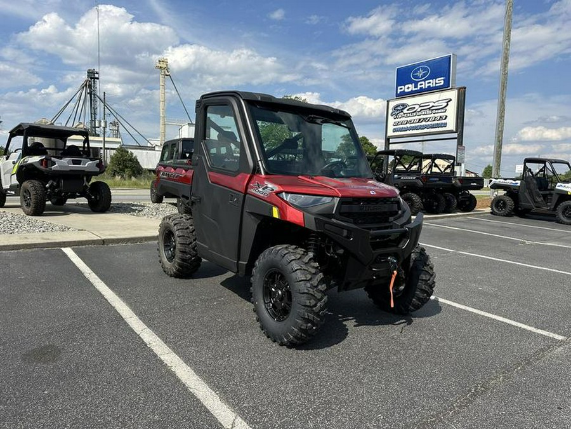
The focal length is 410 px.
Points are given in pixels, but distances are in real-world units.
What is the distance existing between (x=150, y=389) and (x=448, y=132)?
60.5 feet

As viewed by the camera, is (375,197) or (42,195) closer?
(375,197)

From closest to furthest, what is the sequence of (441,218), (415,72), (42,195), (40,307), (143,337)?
(143,337), (40,307), (42,195), (441,218), (415,72)

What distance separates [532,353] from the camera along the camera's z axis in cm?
357

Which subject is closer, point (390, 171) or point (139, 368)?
point (139, 368)

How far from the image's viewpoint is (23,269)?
5504mm

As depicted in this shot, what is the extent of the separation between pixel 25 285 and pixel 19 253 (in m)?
1.83

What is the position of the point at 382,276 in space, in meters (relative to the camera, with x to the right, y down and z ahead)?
(0.86, 0.55, 3.69)

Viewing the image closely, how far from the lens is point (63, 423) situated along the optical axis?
2.36m

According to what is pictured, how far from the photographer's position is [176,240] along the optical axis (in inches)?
199

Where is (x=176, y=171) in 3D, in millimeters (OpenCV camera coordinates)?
(-1386, -549, 5258)

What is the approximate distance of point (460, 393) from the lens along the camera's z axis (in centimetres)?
287

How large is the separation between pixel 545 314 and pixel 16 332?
17.5 ft

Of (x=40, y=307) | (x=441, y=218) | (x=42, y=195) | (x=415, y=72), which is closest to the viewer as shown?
(x=40, y=307)

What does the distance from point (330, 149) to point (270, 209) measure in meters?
1.20

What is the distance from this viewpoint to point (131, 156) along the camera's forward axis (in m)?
50.5

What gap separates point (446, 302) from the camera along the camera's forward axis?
4.93 metres

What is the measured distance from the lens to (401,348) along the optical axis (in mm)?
3553

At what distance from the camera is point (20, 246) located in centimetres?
654

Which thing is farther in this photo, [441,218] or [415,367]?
[441,218]

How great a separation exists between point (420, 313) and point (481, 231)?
8.32m

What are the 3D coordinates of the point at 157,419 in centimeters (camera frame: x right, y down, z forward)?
(-75, 120, 243)

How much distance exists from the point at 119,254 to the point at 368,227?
4.59 m
